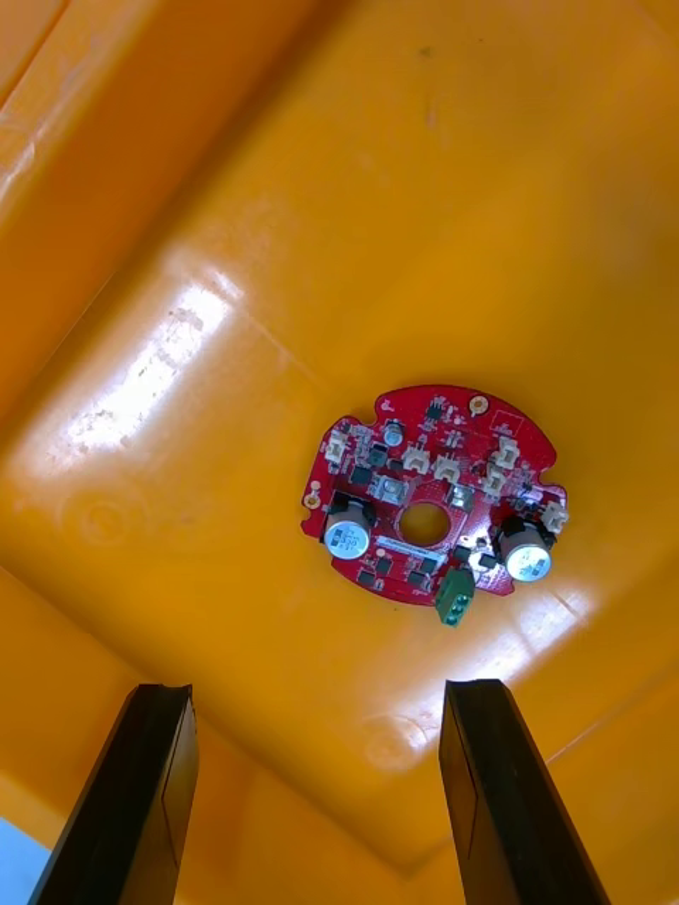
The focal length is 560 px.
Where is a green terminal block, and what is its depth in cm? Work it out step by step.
Position in the image: (456, 591)
Edge pixels: (444, 624), (465, 568)
Apparent size = √((465 − 444)² + (624 − 568)²) = 60 px
Real size ≈ 2.2 cm
Distance = focal length × real size ÷ apparent size = 560 × 2.2 ÷ 60 = 20.5 cm
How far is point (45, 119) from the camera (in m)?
0.125
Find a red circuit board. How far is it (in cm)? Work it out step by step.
Position in the image: (470, 431)
Edge pixels: (329, 430), (496, 533)
Apparent size = √((496 − 329)² + (533 − 430)²) = 196 px
Real size ≈ 7.2 cm
Distance = focal length × real size ÷ apparent size = 560 × 7.2 ÷ 196 = 20.6 cm
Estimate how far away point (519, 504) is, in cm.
19.8
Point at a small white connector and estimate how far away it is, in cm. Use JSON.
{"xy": [555, 516], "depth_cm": 19.1}
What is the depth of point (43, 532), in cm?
22.4
